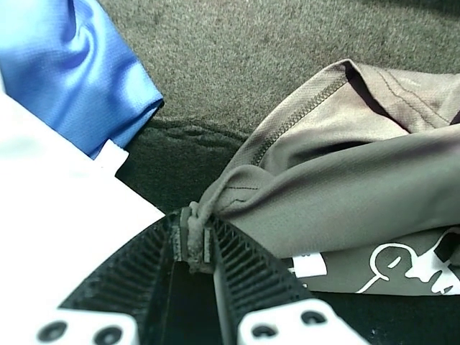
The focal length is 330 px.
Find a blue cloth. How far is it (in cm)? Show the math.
Location: (69, 67)
Opposite edges: (19, 103), (118, 35)
Size in the image = sqrt((118 - 19)^2 + (103 - 35)^2) = 120 px
Real size: about 6.5 cm
Depth = focal length * real size / size in the image = 330 * 6.5 / 120 = 17.9 cm
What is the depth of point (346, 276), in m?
0.186
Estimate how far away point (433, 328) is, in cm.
20.6
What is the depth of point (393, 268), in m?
0.189
